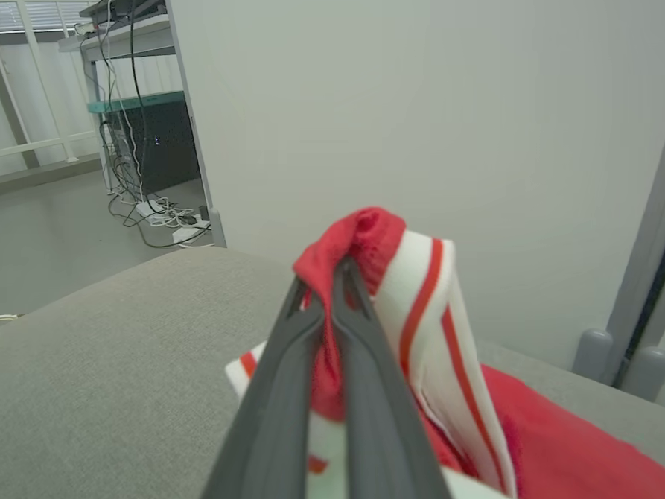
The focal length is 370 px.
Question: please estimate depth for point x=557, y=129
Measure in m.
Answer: Roughly 0.457 m

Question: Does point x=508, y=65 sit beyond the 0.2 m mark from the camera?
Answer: Yes

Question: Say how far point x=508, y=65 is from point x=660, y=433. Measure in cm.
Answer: Roughly 42.6 cm

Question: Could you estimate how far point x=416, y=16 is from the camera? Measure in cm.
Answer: Roughly 50.9 cm

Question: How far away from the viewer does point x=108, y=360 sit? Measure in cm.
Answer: Roughly 34.9 cm

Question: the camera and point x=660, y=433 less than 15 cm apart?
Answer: No

